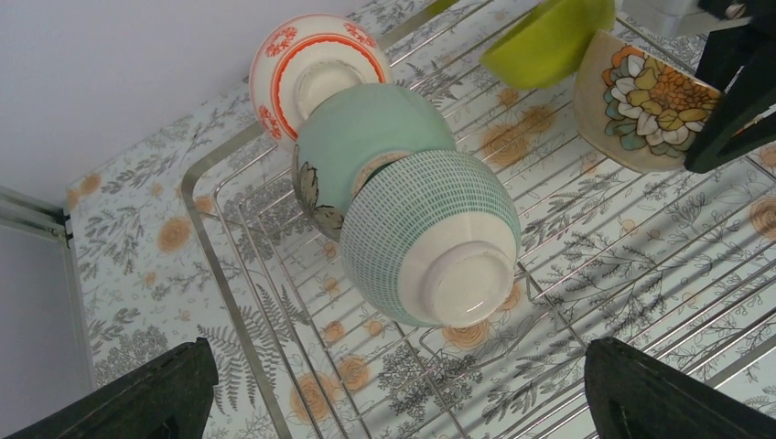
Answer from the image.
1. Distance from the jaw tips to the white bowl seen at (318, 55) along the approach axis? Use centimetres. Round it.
21 centimetres
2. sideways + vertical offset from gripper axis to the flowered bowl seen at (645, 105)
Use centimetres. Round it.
15 centimetres right, 3 centimetres up
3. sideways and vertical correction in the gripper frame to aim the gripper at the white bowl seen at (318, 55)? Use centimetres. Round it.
5 centimetres left, 6 centimetres up
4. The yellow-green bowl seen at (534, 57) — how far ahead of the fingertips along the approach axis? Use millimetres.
229 millimetres
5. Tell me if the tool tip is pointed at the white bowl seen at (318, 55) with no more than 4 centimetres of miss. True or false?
False
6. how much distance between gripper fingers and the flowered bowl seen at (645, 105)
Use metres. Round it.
0.23 metres
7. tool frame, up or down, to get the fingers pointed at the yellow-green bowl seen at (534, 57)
Up
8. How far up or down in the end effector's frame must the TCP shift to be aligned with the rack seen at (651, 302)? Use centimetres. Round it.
12 centimetres down
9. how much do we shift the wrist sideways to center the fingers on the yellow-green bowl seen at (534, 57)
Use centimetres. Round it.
10 centimetres right
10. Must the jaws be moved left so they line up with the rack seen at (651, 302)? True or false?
False
